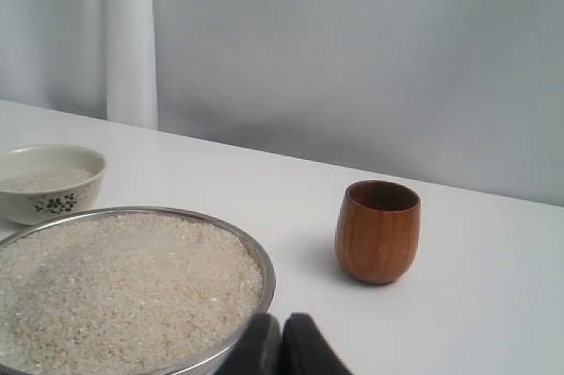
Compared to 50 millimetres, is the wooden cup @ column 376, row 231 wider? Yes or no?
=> yes
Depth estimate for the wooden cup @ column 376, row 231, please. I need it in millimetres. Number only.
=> 436
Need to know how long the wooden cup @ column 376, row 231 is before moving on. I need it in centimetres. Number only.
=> 10
